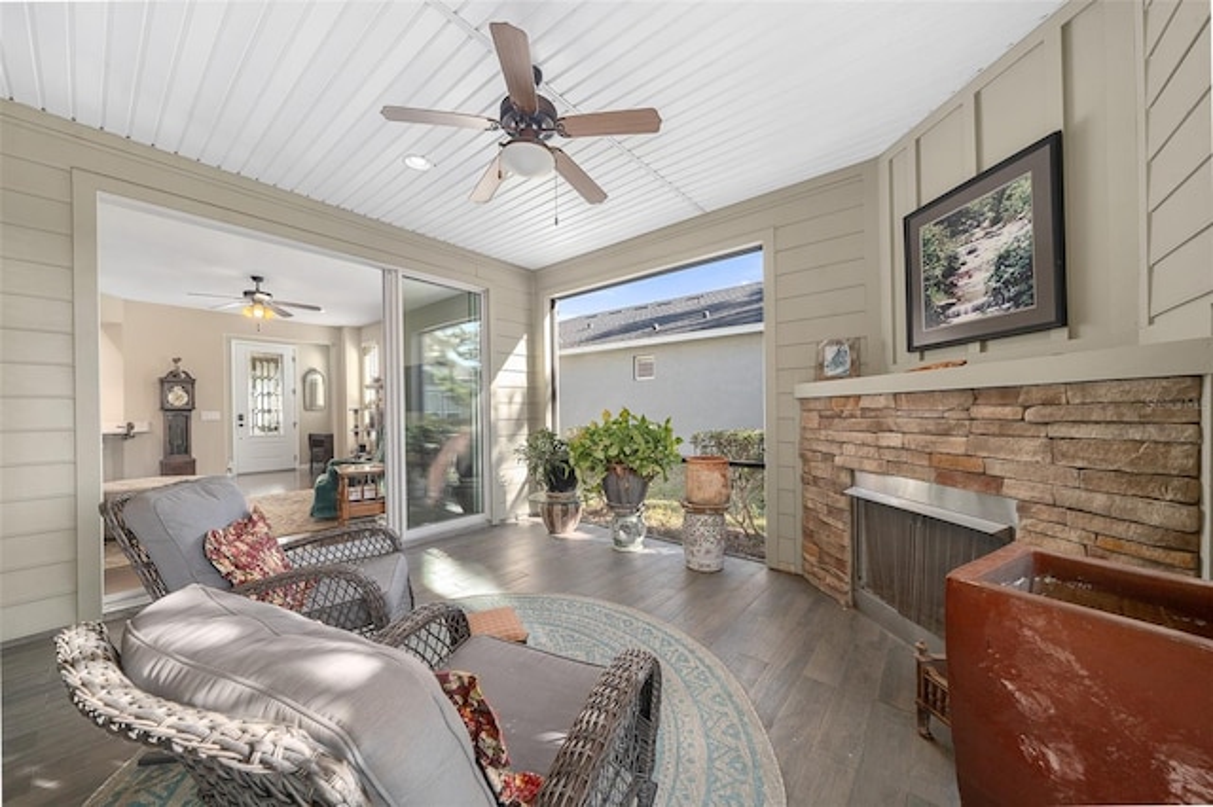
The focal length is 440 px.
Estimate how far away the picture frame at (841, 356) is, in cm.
290.6
